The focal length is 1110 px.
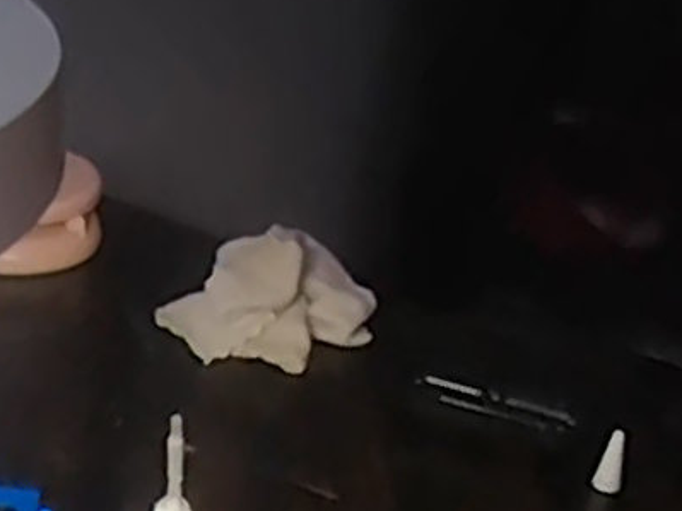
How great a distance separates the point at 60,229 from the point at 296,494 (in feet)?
0.943

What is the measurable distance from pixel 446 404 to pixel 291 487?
0.127m

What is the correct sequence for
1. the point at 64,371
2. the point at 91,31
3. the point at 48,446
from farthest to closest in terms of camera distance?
the point at 91,31
the point at 64,371
the point at 48,446

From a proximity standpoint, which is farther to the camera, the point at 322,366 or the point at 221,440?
the point at 322,366

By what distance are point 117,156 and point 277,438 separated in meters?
1.624

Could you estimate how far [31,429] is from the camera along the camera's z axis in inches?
23.04

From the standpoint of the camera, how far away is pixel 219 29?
6.355ft

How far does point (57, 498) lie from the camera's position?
1.763 ft

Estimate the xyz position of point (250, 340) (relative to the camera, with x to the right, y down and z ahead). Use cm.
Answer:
(-5.7, 5.3, 69.0)

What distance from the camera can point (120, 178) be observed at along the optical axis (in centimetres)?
225.4

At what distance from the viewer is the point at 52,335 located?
26.64 inches

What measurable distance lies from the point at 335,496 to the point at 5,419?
184mm

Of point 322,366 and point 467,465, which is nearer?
point 467,465

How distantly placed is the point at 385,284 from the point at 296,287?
5.445 ft

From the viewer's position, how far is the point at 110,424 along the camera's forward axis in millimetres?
593

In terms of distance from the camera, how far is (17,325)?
2.254 feet

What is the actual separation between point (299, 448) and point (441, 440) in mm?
85

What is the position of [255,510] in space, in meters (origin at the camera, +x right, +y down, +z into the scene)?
(-0.042, 0.127, 0.546)

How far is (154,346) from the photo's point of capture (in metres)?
0.672

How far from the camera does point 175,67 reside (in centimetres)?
198.9

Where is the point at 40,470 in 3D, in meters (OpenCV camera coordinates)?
(-0.154, 0.110, 0.556)

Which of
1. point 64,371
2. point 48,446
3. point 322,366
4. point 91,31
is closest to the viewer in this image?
point 48,446
